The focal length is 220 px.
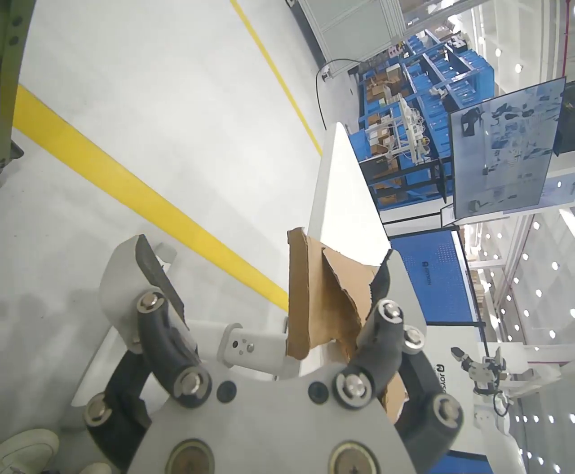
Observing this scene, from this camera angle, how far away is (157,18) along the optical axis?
77.4 centimetres

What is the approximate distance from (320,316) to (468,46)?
6378 millimetres

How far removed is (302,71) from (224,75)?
52.63 inches

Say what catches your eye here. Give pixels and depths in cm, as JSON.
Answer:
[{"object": "carton", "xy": [315, 295], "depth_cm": 14.1}]

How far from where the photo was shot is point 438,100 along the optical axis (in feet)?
10.505

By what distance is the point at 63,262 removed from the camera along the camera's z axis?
1.557 feet

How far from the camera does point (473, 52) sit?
332.7 cm

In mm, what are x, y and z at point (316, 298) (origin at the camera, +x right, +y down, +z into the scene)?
(28, 38, 142)

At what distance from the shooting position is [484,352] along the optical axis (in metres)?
2.442

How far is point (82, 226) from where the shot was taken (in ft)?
1.695

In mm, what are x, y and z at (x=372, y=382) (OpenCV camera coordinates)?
(29, 41, 61)

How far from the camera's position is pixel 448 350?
8.532 ft

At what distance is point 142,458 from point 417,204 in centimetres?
382.9

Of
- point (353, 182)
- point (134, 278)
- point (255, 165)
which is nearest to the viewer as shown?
point (134, 278)

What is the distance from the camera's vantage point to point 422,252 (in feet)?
11.335

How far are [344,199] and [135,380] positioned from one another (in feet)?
0.809

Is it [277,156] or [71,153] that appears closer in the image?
[71,153]
